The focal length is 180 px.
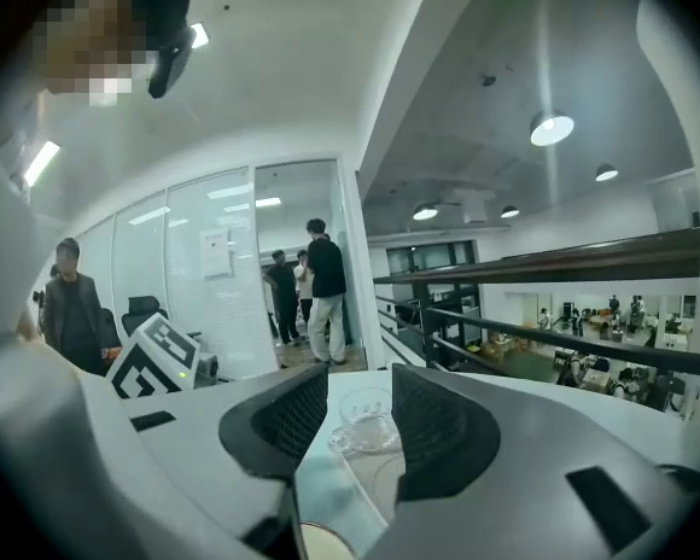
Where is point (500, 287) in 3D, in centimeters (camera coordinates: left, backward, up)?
(-471.2, -472.9, -25.3)

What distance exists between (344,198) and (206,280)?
156.5 cm

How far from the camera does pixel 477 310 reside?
5031mm

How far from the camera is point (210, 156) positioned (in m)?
1.534

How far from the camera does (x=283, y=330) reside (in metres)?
3.128

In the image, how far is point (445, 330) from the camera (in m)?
5.005

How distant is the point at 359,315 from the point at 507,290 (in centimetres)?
569.4

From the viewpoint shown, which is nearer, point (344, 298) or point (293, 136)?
point (293, 136)

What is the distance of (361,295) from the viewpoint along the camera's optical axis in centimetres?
170.2

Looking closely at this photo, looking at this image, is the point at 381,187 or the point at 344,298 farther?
the point at 381,187

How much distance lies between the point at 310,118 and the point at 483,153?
10.994 ft

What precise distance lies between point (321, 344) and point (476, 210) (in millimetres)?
3982

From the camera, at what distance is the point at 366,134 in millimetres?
1332

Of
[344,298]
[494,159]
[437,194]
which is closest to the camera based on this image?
[344,298]

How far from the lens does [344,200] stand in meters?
1.701

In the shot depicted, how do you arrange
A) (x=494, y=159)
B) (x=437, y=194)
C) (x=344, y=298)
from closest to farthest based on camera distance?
(x=344, y=298) → (x=494, y=159) → (x=437, y=194)

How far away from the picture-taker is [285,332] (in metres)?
3.154

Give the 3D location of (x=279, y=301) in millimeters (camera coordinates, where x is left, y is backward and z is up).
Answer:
(1238, -3098, -370)

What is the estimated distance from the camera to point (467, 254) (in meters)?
4.906

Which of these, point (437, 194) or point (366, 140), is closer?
point (366, 140)

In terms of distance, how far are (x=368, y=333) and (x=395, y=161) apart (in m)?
3.157

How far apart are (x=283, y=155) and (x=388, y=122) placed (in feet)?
3.683

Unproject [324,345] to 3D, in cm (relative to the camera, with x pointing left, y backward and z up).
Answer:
(31.5, -212.2, -79.0)
